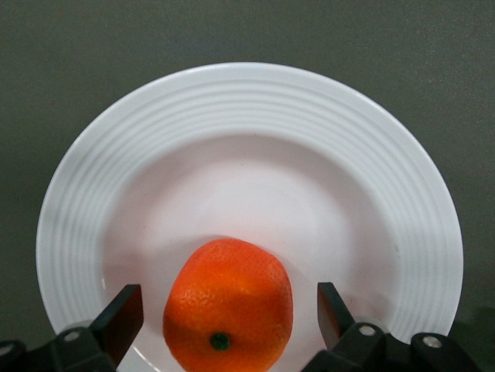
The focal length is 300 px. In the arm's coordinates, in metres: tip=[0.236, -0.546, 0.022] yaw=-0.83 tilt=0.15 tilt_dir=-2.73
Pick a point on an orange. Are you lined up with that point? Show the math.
Orange: pixel (228, 303)
Going straight down, the gripper lands at: (230, 302)
Error right in the image ≈ 0.003 m
Error up in the image ≈ 0.020 m
Image right, in the arm's axes = (cos(yaw), sin(yaw)) = (cos(-0.83), sin(-0.83)) = (0.675, -0.738)
Image up, in the arm's axes = (-sin(yaw), cos(yaw)) = (0.738, 0.675)
Move = error right × image right + error up × image up = 0.003 × (0.675, -0.738) + 0.020 × (0.738, 0.675) = (0.017, 0.011) m
Target = tip + move = (0.236, -0.546) + (0.017, 0.011) = (0.253, -0.535) m
Length of the move = √(0.017² + 0.011²) = 0.02025 m
Lined up (within 0.02 m)? 0.02025 ≥ 0.02, so no
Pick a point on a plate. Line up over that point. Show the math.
Plate: pixel (247, 116)
Going straight down, the gripper lands at: (230, 302)
Error right in the image ≈ 0.012 m
Error up in the image ≈ 0.099 m
Image right, in the arm's axes = (cos(yaw), sin(yaw)) = (cos(-0.83), sin(-0.83)) = (0.675, -0.738)
Image up, in the arm's axes = (-sin(yaw), cos(yaw)) = (0.738, 0.675)
Move = error right × image right + error up × image up = 0.012 × (0.675, -0.738) + 0.099 × (0.738, 0.675) = (0.081, 0.058) m
Target = tip + move = (0.236, -0.546) + (0.081, 0.058) = (0.317, -0.488) m
Length of the move = √(0.081² + 0.058²) = 0.100 m
Lined up before moving (within 0.02 m)? 0.100 ≥ 0.02, so no
